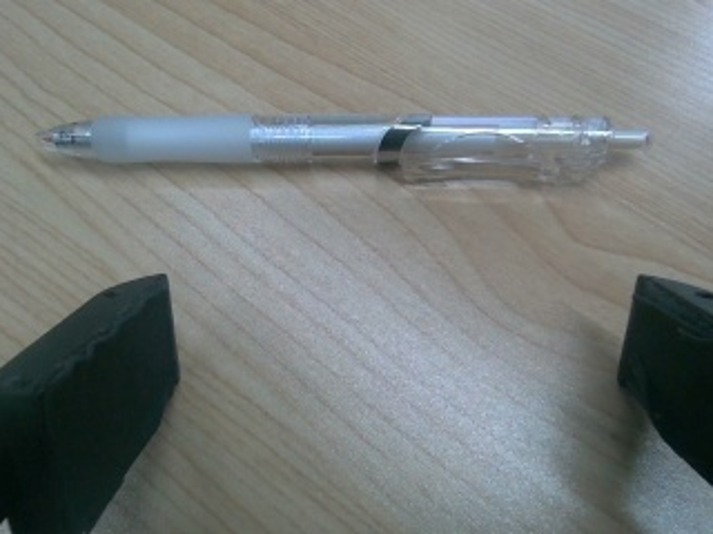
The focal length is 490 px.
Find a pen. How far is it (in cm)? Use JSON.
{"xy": [444, 147], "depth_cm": 11.5}
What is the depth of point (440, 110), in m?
0.131
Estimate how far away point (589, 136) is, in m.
0.116
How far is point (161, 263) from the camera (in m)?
0.111
